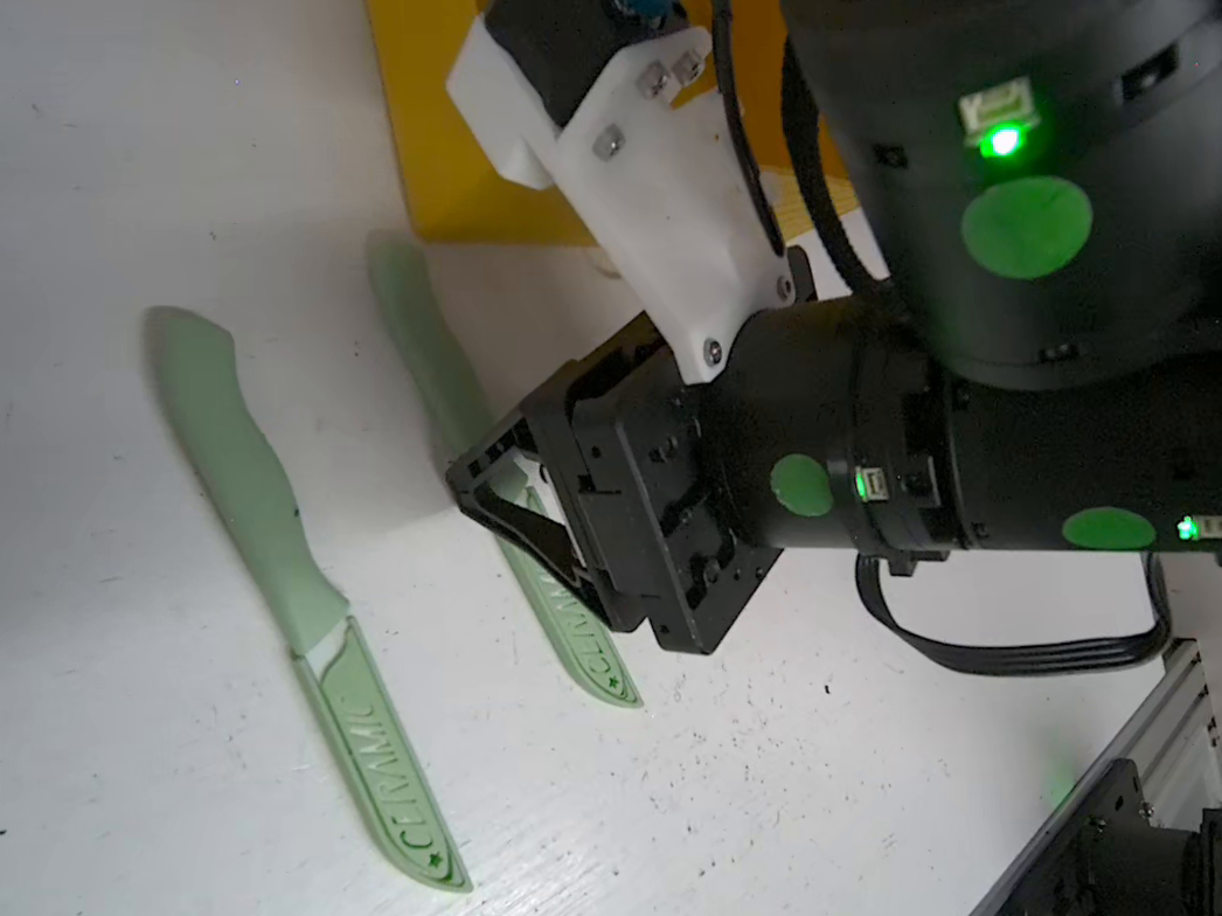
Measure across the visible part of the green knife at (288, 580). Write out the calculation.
True span ≈ 16.7 cm
Edges: (168, 307), (421, 881)
Apparent span = √((421 − 168)² + (881 − 307)²) = 627 px
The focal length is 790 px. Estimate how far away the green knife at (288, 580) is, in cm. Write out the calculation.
Distance = focal length × true span ÷ apparent span = 790 × 16.7 ÷ 627 = 21.0 cm
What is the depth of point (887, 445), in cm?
15.5
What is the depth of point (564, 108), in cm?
15.7
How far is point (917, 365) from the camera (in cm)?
14.9
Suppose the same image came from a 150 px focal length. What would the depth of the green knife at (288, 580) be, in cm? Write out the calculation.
Distance = focal length × true span ÷ apparent span = 150 × 16.7 ÷ 627 = 4.0 cm
